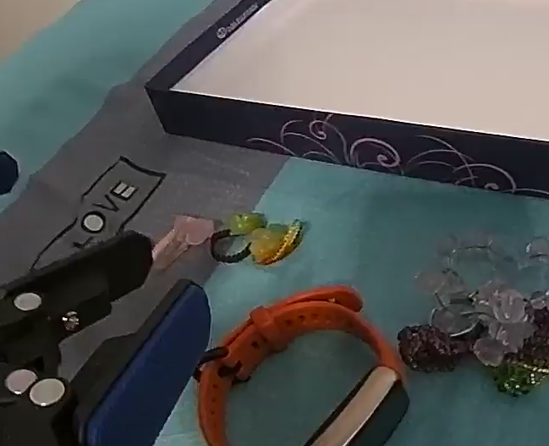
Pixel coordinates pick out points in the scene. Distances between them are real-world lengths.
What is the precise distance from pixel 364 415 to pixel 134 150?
0.215 meters

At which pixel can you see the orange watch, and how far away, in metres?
(301, 392), 0.170 metres

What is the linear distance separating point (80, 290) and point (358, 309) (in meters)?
0.095

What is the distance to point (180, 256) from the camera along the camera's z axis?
0.756 feet

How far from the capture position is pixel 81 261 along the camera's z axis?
0.137 metres

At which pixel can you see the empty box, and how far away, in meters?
(458, 167), 0.199 meters

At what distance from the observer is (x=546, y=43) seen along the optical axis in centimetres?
25.4

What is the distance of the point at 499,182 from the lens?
0.193 m

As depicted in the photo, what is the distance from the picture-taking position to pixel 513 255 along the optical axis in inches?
6.95

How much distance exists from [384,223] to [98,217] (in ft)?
0.488

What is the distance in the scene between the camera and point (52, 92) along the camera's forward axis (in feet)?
1.282

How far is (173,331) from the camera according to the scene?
0.337ft

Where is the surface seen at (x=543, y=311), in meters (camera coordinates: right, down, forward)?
(0.087, 0.032, 0.154)

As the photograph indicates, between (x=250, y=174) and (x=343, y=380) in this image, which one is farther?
(x=250, y=174)

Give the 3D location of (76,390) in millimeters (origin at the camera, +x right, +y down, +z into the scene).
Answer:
(-35, 29, 82)

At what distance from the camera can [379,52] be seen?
292 mm

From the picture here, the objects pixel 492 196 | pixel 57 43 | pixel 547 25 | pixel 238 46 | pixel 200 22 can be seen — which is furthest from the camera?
pixel 57 43

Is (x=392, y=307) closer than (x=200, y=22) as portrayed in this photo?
Yes

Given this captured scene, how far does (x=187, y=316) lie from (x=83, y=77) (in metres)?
0.342
